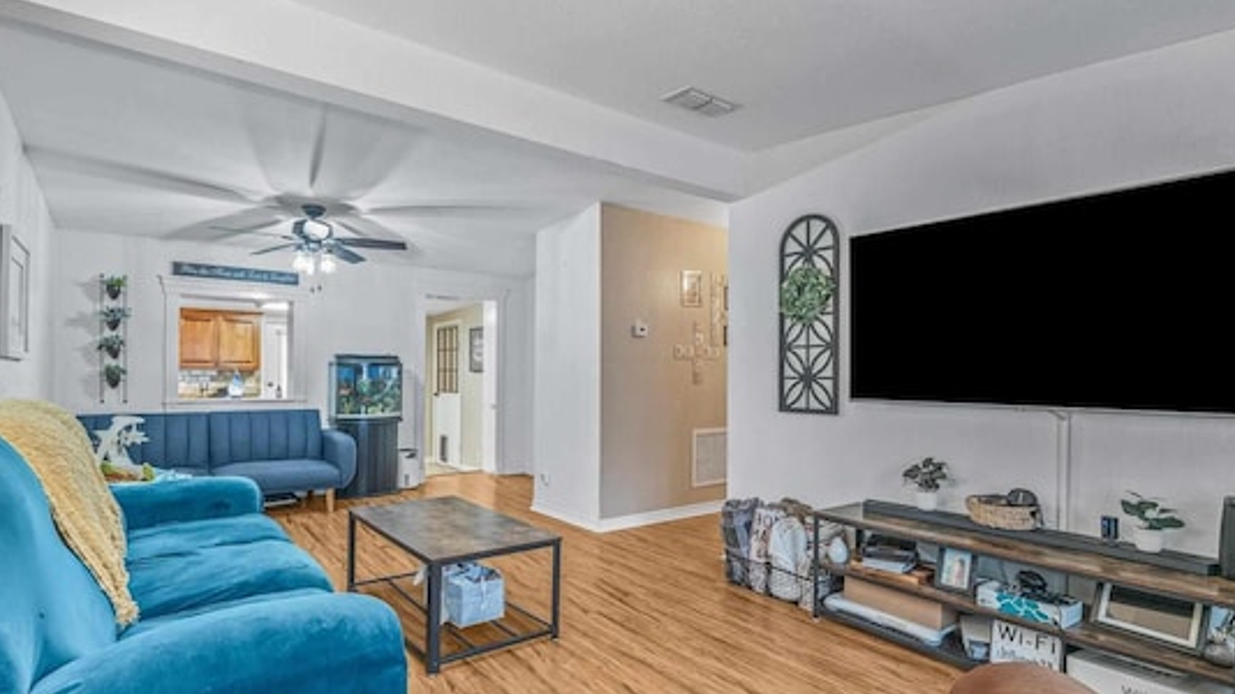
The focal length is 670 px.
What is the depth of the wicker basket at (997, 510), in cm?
271.9
